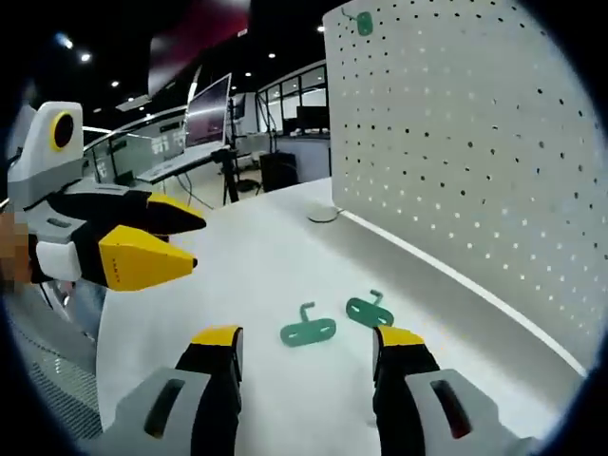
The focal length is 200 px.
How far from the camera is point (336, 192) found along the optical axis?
1.118 ft

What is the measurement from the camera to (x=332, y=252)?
256 mm

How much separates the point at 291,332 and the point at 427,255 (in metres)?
0.202

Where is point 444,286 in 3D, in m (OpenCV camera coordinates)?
(0.155, 0.059, 0.184)

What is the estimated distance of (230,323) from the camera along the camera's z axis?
166 mm

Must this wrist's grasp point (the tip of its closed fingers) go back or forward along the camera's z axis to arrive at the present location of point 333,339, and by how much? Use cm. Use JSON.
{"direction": "forward", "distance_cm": 2.3}

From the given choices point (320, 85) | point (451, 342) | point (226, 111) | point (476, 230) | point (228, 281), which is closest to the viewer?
point (451, 342)

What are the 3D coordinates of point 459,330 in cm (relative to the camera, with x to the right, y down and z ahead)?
(14.4, 9.0, 13.3)

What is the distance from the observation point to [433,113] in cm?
14.9

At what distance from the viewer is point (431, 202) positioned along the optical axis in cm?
19.5

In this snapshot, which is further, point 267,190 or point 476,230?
point 267,190

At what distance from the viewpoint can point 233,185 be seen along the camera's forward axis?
0.726m

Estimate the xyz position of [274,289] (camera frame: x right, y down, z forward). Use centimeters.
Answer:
(-3.6, 5.8, 20.6)

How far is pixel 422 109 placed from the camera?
0.518 ft

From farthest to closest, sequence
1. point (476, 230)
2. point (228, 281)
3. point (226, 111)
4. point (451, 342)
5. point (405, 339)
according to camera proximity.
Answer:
point (226, 111) > point (228, 281) > point (476, 230) > point (451, 342) > point (405, 339)

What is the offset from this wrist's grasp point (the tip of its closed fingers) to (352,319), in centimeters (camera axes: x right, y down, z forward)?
(2.9, 2.0, 3.7)

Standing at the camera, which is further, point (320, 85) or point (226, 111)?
point (320, 85)

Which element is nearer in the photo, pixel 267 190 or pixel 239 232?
pixel 239 232

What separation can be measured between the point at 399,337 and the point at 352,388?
2.89 inches

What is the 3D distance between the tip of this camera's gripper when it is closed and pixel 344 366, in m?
0.048

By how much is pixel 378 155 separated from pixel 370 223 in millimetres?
116

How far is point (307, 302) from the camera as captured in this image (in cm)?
18.8

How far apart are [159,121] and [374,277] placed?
671.9 cm

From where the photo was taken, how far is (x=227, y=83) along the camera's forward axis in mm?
435

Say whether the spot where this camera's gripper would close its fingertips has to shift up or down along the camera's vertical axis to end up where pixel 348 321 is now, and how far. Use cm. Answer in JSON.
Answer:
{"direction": "down", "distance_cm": 2.2}

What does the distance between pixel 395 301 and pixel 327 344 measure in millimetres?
81

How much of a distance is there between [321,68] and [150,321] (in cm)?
496.2
